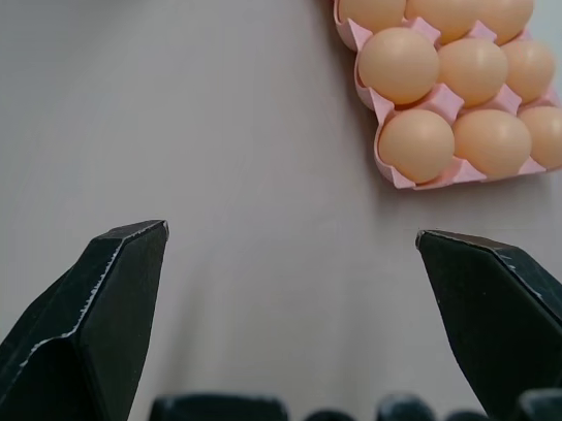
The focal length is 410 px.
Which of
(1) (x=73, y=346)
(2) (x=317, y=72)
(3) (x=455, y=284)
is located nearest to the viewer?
(1) (x=73, y=346)

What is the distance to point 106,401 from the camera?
6.3 cm

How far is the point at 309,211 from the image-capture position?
212 mm

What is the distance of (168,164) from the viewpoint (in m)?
0.201

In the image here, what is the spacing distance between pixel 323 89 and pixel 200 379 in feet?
0.583

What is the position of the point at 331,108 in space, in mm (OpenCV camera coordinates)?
(30, -61, 247)

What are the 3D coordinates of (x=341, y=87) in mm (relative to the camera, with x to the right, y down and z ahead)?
(38, -77, 257)

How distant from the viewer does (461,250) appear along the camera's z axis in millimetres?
86

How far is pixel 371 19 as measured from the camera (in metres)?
0.234

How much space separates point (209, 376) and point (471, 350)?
11.7 centimetres

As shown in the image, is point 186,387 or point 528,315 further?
point 186,387

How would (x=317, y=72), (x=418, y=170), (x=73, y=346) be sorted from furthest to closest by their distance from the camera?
(x=317, y=72) > (x=418, y=170) > (x=73, y=346)

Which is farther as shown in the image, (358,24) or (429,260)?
(358,24)

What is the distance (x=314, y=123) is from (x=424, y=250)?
5.85 inches

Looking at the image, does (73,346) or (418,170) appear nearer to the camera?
(73,346)

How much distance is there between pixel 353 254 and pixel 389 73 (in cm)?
9.7

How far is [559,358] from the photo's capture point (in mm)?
62

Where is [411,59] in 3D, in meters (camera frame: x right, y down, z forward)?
(0.069, -0.080, 0.217)

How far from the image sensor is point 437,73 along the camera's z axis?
8.98 inches

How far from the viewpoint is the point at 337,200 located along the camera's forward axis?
0.221 m

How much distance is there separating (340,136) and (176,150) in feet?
0.314

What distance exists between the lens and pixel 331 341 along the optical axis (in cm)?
18.7
